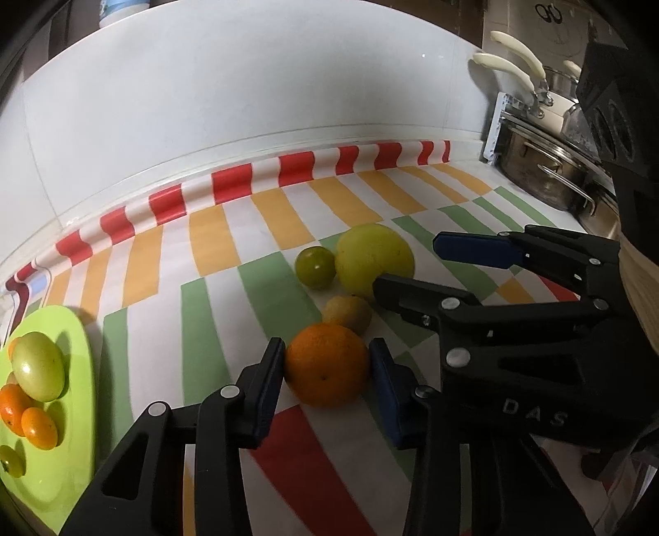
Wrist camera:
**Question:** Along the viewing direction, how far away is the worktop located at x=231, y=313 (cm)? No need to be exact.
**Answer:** 16 centimetres.

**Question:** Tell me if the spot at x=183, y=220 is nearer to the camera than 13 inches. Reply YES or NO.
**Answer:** YES.

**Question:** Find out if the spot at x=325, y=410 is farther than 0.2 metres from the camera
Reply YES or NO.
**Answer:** NO.

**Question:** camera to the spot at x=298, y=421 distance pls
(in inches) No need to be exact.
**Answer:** 4 inches.

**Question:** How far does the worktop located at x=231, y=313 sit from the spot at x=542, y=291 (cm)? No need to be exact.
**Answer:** 27 centimetres.

